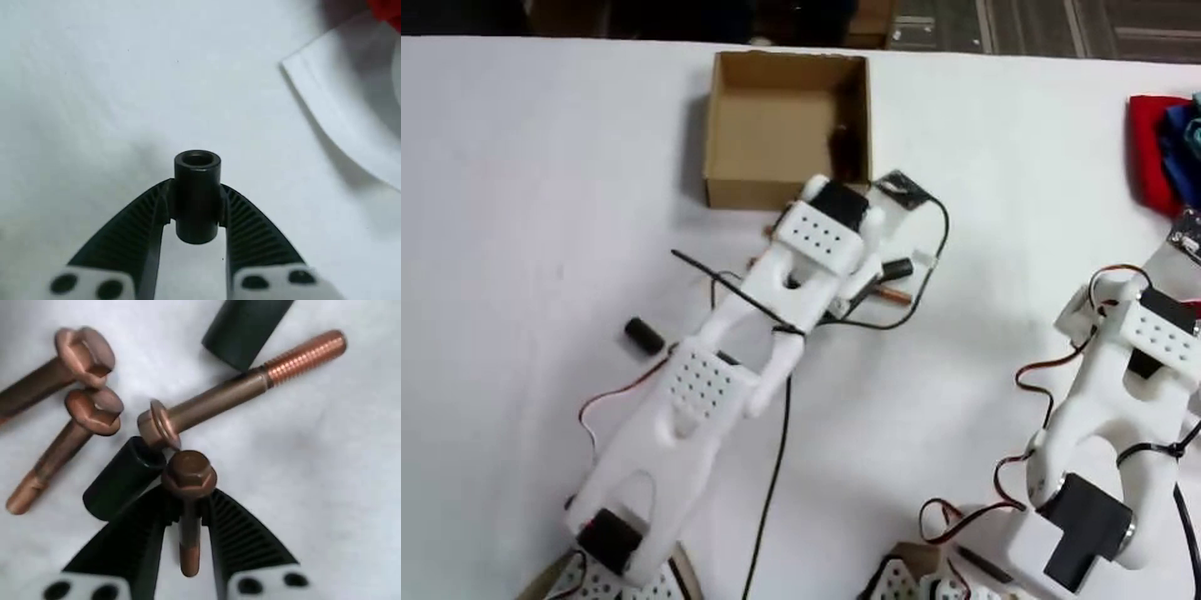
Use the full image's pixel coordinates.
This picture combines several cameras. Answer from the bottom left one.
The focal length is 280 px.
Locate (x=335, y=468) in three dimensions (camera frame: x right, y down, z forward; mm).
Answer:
(60, 8, 126)

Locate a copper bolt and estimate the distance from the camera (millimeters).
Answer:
[188, 478], 106 millimeters

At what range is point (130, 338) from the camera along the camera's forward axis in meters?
0.103

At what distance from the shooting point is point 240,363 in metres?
0.090

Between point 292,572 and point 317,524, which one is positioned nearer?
point 292,572

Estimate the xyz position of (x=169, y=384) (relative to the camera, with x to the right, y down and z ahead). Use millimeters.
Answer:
(-12, -26, 110)

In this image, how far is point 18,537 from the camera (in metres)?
0.144

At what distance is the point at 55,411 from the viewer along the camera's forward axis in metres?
0.115

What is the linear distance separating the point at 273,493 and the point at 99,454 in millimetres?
81

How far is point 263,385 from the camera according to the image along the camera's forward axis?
9.8 cm

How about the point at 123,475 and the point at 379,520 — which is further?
the point at 379,520

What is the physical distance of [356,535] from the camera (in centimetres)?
14.2

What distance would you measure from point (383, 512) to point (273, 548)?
79mm

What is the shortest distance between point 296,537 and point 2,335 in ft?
0.505

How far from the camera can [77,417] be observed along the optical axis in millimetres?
93

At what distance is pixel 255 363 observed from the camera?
0.349 feet

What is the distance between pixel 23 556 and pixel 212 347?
0.146 meters

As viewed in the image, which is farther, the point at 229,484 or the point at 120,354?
the point at 229,484
